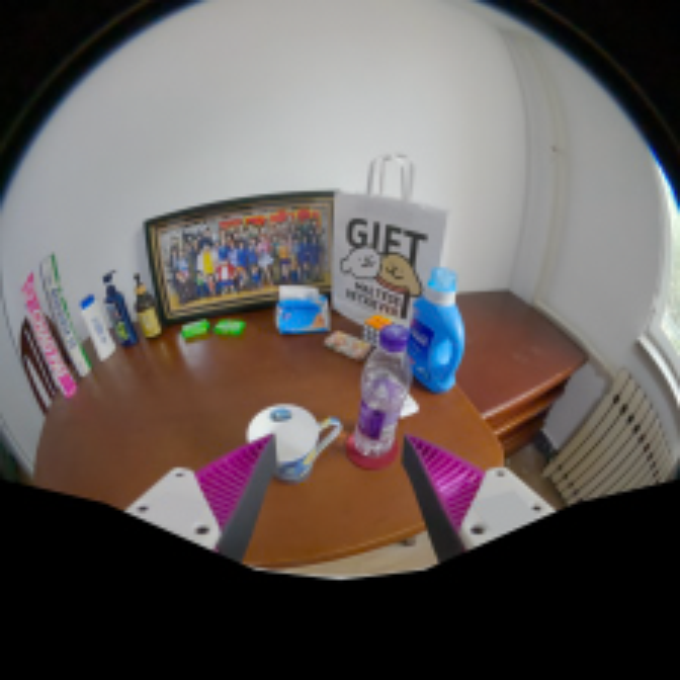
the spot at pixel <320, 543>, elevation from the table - 0.0 in.
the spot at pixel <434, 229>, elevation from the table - 11.8 in.
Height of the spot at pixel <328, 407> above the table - 0.0 in.
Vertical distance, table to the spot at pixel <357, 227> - 10.4 in.
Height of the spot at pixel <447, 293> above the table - 8.1 in.
